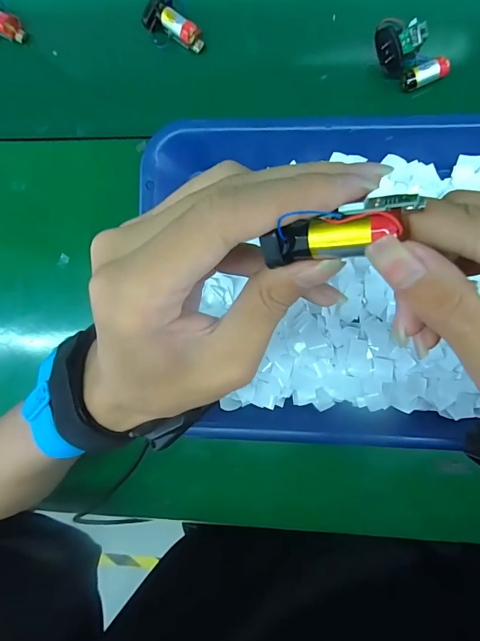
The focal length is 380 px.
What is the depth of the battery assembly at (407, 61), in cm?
30.1
